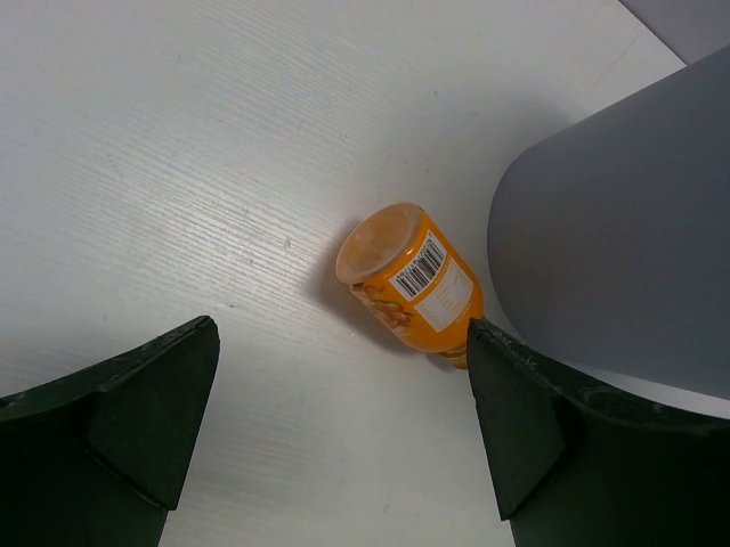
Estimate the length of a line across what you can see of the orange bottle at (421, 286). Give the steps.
Physical size ≈ 5.8 cm
Edge pixels: (384, 324), (456, 253)
Apparent size = √((456 − 384)² + (324 − 253)²) = 101 px
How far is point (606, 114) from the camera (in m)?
0.287
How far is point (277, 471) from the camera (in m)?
0.272
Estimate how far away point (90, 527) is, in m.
0.082
